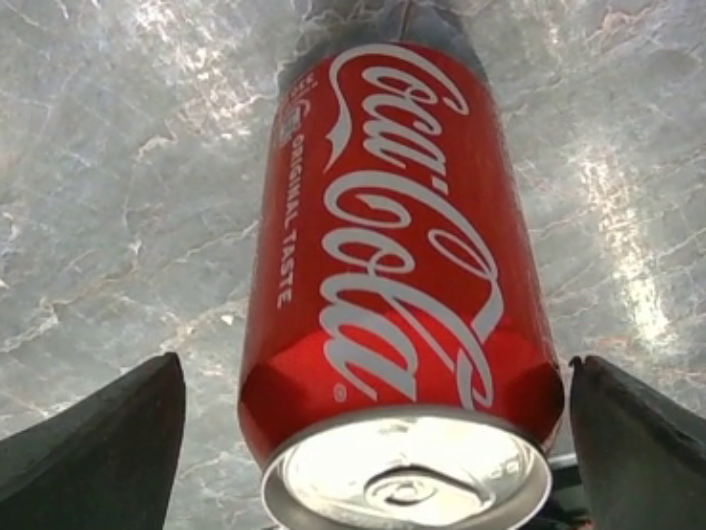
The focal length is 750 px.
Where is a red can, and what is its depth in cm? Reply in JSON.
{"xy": [404, 385], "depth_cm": 12.3}
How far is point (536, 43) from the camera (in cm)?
19.8
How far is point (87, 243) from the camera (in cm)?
24.5
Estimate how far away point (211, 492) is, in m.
0.367
